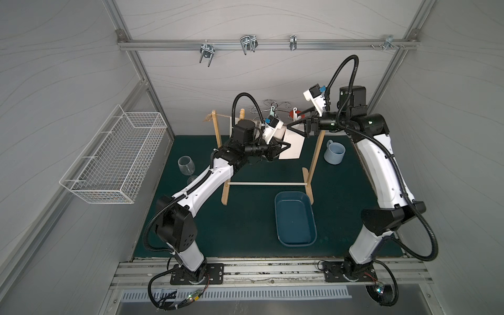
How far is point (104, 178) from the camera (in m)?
0.660
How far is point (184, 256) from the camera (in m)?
0.539
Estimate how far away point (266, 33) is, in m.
0.802
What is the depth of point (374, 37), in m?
0.831
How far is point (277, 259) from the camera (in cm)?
80.3
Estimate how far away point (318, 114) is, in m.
0.589
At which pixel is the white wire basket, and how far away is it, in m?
(117, 168), 0.690 m
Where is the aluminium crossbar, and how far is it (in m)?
(390, 43), 0.783 m
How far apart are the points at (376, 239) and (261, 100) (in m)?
0.789
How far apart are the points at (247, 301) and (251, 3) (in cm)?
110.2
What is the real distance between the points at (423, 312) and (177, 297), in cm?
90.2
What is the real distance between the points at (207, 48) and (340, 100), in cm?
58.0
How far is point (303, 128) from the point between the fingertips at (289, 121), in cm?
8.7
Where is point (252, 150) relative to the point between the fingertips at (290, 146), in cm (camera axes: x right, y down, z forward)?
-14.3, 1.7, -7.0
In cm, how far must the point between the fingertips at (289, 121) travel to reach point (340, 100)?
17.6
